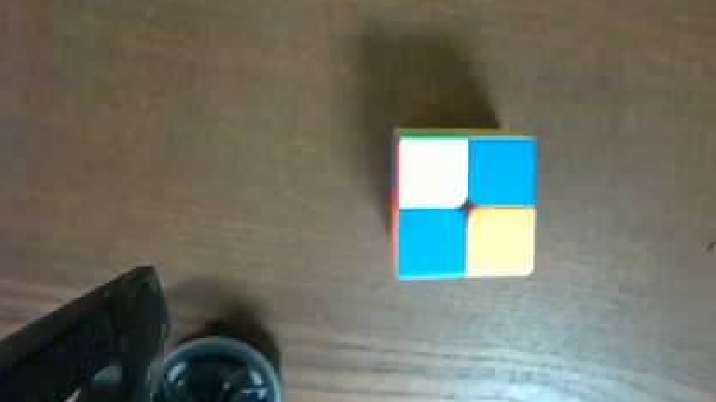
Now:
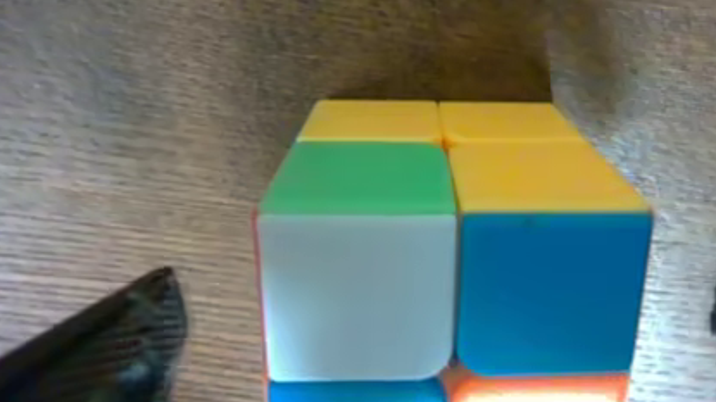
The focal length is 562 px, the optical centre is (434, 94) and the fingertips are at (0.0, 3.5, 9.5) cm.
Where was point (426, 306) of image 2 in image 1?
[458, 176]
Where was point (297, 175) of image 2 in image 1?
[407, 134]
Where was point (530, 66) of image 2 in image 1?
[486, 112]
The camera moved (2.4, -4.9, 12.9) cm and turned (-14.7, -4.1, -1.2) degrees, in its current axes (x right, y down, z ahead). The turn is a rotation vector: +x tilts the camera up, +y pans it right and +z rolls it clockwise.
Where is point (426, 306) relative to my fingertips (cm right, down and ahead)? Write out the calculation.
Same point in image 1: (458, 176)
Lens distortion: small
With the camera's turn undone = (458, 176) rotated by (14.7, 4.1, 1.2) degrees = (498, 32)
Parallax in y = 32 - 306 = -274 px
Pixels from centre = 32 - 94 = -62 px
Depth = (focal length * move down - pixels from centre * move ahead) / parallax = (562 * (-4.9) - (-62) * 12.9) / (-274) = (-2753.8 - (-799.8)) / (-274) = -1954 / (-274) = 7.1 cm
Right of the camera = (x - centre x) * depth / focal length = (426 - 434) * 7.1 / 562 = -0.1 cm
Down from the camera = (y - centre y) * depth / focal length = (306 - 94) * 7.1 / 562 = 2.7 cm
From the fingertips = (right, down, depth) - fingertips = (-0.1, 2.7, 7.1) - (0.0, 3.5, 9.5) = (-0.1, -0.8, -2.4) cm
Is that point where the fingertips would close? maybe
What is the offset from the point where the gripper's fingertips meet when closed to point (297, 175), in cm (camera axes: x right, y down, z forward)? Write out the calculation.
Same point in image 1: (407, 134)
Lens distortion: small
With the camera's turn undone = (407, 134) rotated by (14.7, 4.1, 1.2) degrees = (448, -12)
Parallax in y = -12 - 175 = -187 px
Pixels from centre = -12 - 94 = -106 px
Depth = (focal length * move down - pixels from centre * move ahead) / parallax = (562 * (-4.9) - (-106) * 12.9) / (-187) = (-2753.8 - (-1367.4)) / (-187) = -1386.4 / (-187) = 7.4 cm
Right of the camera = (x - centre x) * depth / focal length = (297 - 434) * 7.4 / 562 = -1.8 cm
Down from the camera = (y - centre y) * depth / focal length = (175 - 94) * 7.4 / 562 = 1.1 cm
From the fingertips = (right, down, depth) - fingertips = (-1.8, 1.1, 7.4) - (0.0, 3.5, 9.5) = (-1.8, -2.4, -2.1) cm
Is that point where the fingertips would close? no
